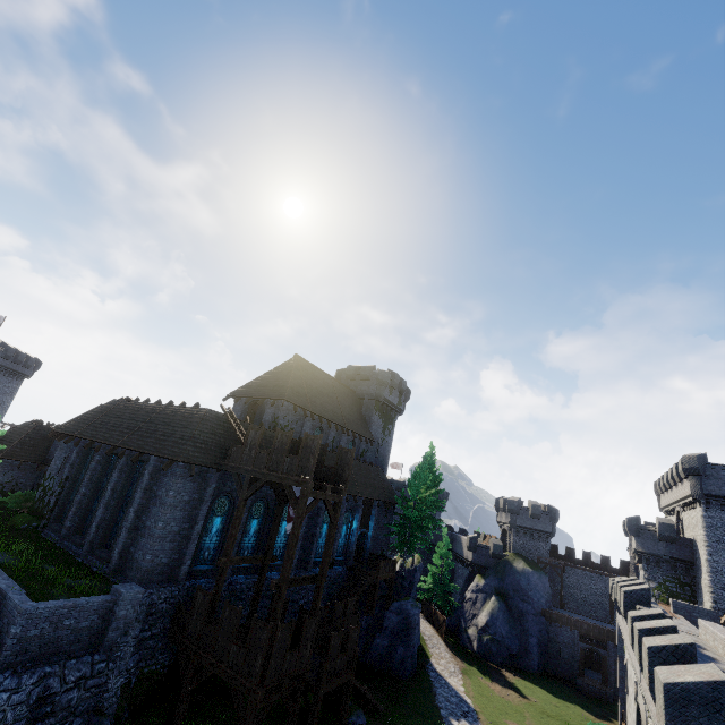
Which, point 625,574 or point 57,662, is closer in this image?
point 57,662

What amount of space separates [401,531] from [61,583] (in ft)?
86.4

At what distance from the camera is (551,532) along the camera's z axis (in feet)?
159

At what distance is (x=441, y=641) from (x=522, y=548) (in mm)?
16573

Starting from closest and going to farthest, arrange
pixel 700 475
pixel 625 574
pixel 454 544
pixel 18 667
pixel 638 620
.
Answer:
pixel 18 667 → pixel 638 620 → pixel 700 475 → pixel 625 574 → pixel 454 544

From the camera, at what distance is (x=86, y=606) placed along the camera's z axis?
1477 cm

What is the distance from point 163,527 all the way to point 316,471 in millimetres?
8075

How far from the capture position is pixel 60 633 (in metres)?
14.0

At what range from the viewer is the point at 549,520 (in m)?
49.0

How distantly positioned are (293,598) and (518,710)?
22358mm

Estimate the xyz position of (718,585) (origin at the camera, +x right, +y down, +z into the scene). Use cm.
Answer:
(3014, 1883, 3067)

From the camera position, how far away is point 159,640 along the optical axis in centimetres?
1712

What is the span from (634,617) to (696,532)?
88.6ft

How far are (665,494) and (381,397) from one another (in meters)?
38.6

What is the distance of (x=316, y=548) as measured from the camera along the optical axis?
28.7 m

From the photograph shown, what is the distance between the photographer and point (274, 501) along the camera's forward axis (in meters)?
24.8

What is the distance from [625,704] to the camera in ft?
100

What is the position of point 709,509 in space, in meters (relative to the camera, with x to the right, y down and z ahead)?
(31.31, 13.23, 32.69)

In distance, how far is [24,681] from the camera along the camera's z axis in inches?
496

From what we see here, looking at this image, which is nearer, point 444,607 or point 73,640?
point 73,640

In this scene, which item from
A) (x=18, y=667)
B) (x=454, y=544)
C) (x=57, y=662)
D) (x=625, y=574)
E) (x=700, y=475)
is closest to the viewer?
(x=18, y=667)

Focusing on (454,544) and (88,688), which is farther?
(454,544)

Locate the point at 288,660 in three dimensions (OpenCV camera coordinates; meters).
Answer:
(-3.23, 12.98, 15.76)
